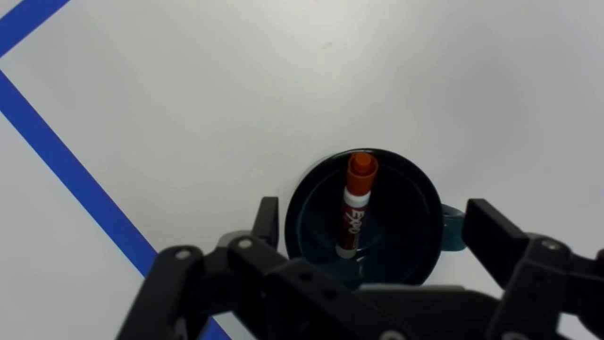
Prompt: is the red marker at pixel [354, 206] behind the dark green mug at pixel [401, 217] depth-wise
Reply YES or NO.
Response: NO.

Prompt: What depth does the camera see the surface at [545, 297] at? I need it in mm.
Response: About 84mm.

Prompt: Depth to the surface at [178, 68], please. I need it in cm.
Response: About 30cm.

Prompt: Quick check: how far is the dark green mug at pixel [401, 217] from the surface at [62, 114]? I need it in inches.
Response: About 12in.

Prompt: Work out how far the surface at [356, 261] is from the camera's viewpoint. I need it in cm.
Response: About 29cm.

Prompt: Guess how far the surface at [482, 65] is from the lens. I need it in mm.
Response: About 299mm.

